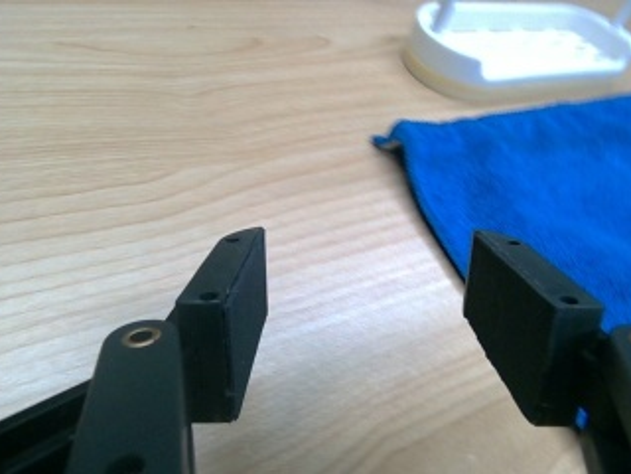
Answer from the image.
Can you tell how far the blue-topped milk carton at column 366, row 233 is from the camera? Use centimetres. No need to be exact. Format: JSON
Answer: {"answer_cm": null}
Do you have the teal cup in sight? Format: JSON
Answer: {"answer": false}
